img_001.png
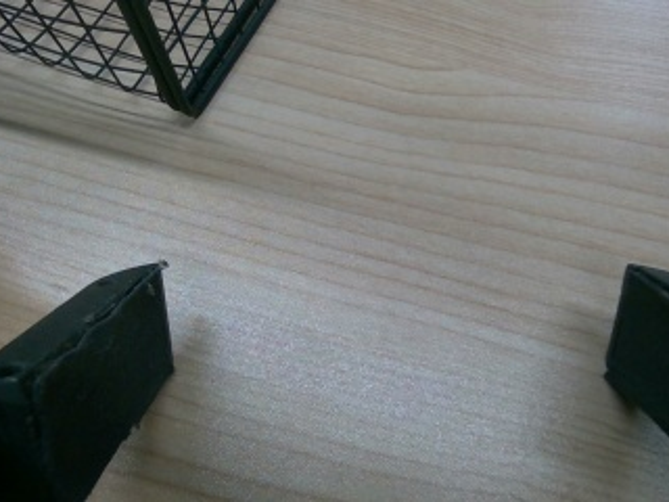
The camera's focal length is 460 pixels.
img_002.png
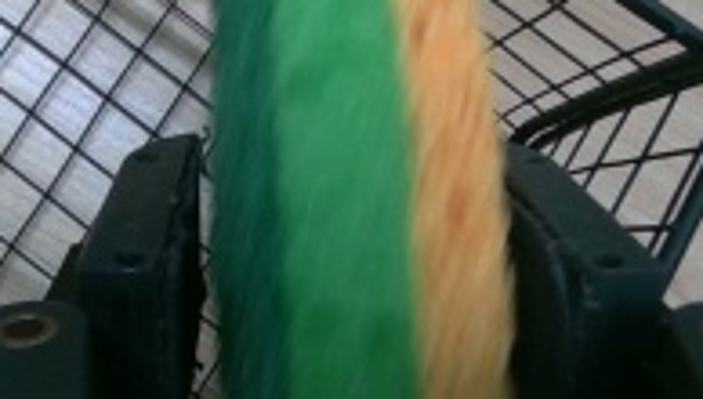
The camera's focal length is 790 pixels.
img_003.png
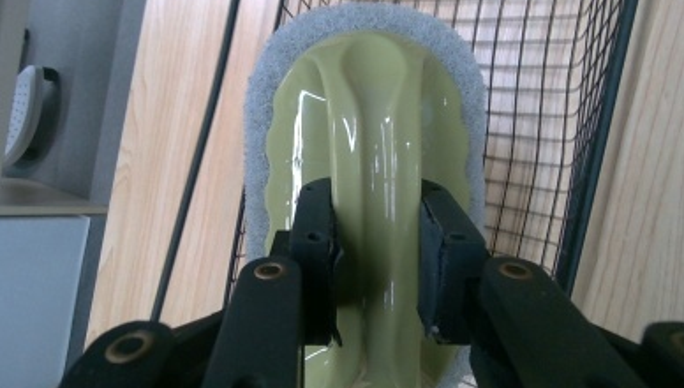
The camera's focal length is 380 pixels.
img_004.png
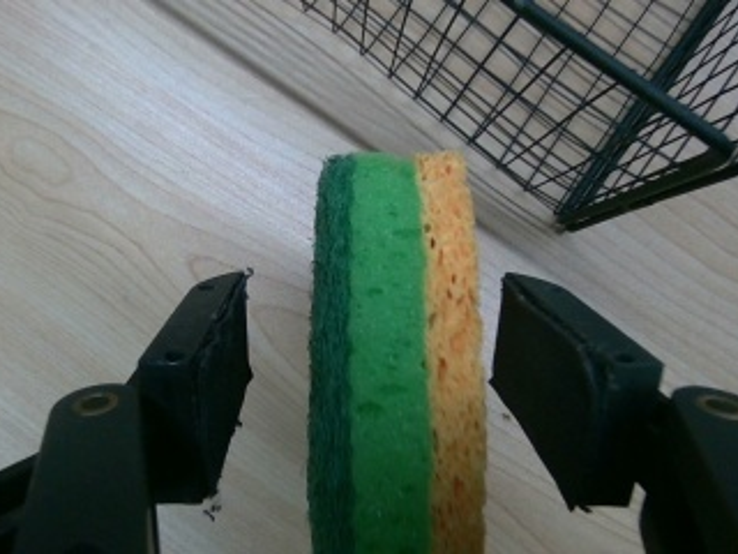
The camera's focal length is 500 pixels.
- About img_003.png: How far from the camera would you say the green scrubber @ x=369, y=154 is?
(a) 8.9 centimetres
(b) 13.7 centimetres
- a
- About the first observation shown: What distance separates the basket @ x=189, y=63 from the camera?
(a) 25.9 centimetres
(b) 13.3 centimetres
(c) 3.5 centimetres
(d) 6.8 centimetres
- b
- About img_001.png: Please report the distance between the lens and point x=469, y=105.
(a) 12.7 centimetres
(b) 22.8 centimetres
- a
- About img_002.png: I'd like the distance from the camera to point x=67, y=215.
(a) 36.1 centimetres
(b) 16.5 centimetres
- b
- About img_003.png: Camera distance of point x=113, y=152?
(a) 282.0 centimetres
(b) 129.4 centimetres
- b
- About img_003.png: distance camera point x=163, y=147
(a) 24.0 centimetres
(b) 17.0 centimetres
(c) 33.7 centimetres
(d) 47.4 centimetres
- c
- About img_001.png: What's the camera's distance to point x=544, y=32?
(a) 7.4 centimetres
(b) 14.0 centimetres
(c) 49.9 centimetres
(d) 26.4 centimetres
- b
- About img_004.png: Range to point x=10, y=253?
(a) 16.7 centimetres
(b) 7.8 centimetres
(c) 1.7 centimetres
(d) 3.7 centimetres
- a
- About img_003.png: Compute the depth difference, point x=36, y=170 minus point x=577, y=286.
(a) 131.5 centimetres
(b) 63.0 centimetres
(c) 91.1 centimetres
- a
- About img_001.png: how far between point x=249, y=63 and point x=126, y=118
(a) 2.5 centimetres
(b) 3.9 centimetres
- b
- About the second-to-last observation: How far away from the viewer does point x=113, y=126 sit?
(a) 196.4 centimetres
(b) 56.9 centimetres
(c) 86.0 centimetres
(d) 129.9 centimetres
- d
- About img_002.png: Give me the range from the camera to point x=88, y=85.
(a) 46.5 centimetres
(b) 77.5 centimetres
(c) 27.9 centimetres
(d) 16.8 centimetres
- d
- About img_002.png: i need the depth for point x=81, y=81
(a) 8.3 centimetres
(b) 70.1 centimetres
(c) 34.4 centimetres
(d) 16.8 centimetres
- d
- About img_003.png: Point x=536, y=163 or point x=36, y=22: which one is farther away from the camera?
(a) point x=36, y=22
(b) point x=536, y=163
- a
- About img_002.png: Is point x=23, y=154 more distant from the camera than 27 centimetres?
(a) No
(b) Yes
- a
